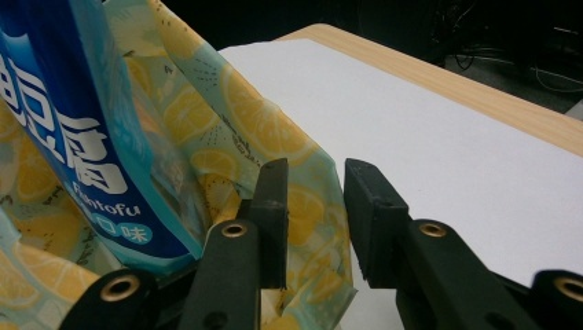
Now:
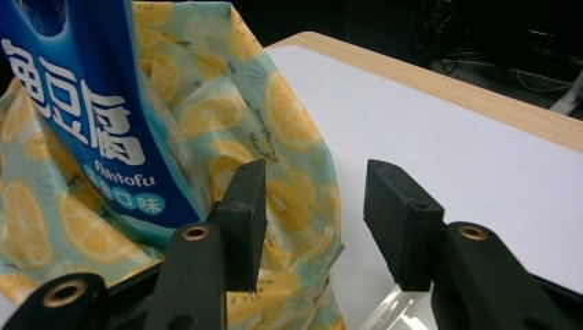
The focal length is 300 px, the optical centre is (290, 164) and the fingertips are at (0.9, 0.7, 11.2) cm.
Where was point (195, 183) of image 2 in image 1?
[188, 205]
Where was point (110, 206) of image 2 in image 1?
[95, 229]
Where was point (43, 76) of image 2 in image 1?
[14, 79]
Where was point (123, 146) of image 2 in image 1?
[99, 174]
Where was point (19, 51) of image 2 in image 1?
out of view
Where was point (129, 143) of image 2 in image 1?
[107, 170]
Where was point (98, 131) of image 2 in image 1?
[71, 153]
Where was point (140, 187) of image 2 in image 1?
[123, 216]
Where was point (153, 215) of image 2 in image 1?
[140, 244]
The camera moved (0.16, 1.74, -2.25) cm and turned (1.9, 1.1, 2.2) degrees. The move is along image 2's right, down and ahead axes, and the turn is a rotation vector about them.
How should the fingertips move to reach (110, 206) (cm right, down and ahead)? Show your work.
In image 1: (95, 229)
Lens distortion: small
Without the rotation = (95, 229) rotated by (-1.9, -1.1, -2.2) degrees = (88, 248)
Disparity in y = 248 - 206 = 42 px
Pixels from centre = 248 - 164 = 84 px
Depth = (focal length · move down - pixels from centre · move ahead) / disparity = (300 · 1.74 - 84 · (-2.25)) / 42 = (522 - (-189)) / 42 = 711 / 42 = 16.9 cm
Right of the camera ≈ -10.3 cm
Down from the camera ≈ 2.4 cm
Offset = (right, down, depth) - fingertips = (-10.3, 2.4, 16.9) - (0.9, 0.7, 11.2) = (-11.2, 1.7, 5.7) cm
Is that point where the fingertips would close? no
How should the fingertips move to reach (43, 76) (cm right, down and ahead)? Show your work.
In image 1: (14, 79)
Lens distortion: small
Without the rotation = (14, 79) rotated by (-1.9, -1.1, -2.2) degrees = (3, 99)
Disparity in x = 3 - 43 = -40 px
Pixels from centre = 3 - 290 = -287 px
Depth = (focal length · move right - pixels from centre · move ahead) / disparity = (300 · 0.16 - (-287) · (-2.25)) / (-40) = (48 - 645.75) / (-40) = -597.75 / (-40) = 14.9 cm
Right of the camera = (x - centre x) · depth / focal length = (43 - 290) · 14.9 / 300 = -12.3 cm
Down from the camera = (y - centre y) · depth / focal length = (76 - 164) · 14.9 / 300 = -4.4 cm
Offset = (right, down, depth) - fingertips = (-12.3, -4.4, 14.9) - (0.9, 0.7, 11.2) = (-13.2, -5.1, 3.7) cm
Is that point where the fingertips would close? no
